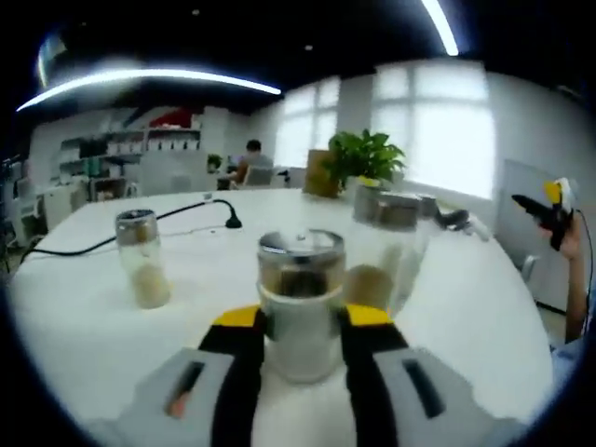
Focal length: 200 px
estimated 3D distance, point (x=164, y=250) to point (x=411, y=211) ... 329 mm
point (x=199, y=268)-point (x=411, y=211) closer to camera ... point (x=411, y=211)
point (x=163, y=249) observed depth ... 256 mm
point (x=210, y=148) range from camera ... 4404 mm
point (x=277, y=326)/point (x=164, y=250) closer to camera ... point (x=277, y=326)
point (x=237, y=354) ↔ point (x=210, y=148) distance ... 5318 mm
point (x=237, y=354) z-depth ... 63 mm
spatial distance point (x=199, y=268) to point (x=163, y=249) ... 99 mm
